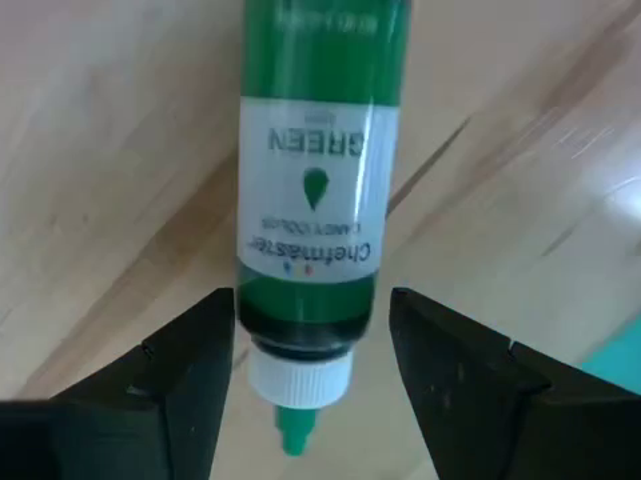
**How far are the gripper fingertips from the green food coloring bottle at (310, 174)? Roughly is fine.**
I estimate 4 centimetres.

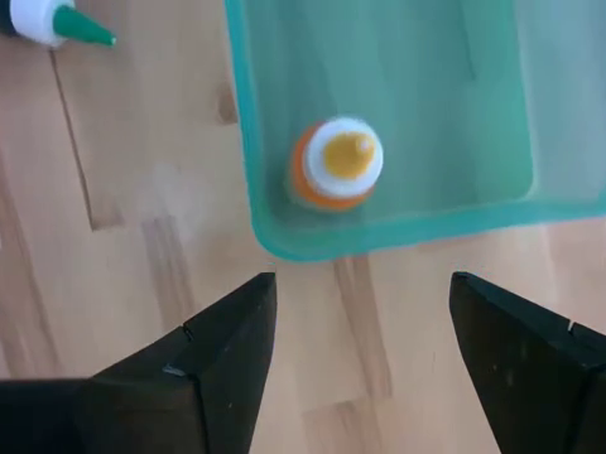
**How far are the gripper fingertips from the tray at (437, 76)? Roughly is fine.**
I estimate 18 centimetres.

